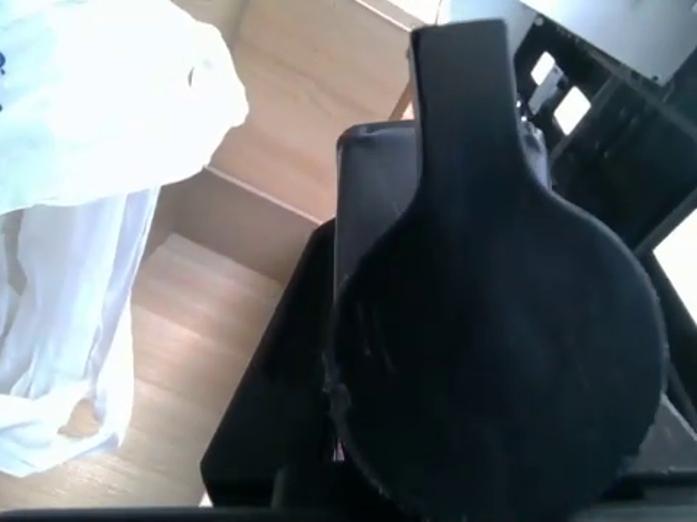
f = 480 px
(1) farther from camera: pixel column 12, row 86 than pixel column 34, row 308? Answer yes or no.
Solution: No.
(2) From the viewpoint of this shot, is pixel column 170, row 353 under 40 centimetres away? Answer yes or no.
Solution: No.
(3) Quick one: depth of pixel column 134, row 100? Use cm. Don't use digits.
Solution: Twenty-six centimetres.
(4) Measure how far pixel column 134, row 100 and pixel column 173, row 435 are from each other. Use cm. Don't use digits.
Solution: Forty-three centimetres.
(5) Determine whether pixel column 47, row 311 is located at a distance greater than 80 centimetres from the camera. Answer yes or no.
Solution: No.
(6) What's the depth of pixel column 82, row 145 in this frame? Use cm. Don't use digits.
Solution: Twenty-five centimetres.
(7) Give me the range from the camera to pixel column 173, row 435. Use cm. Don't use digits.
Solution: Fifty-six centimetres.
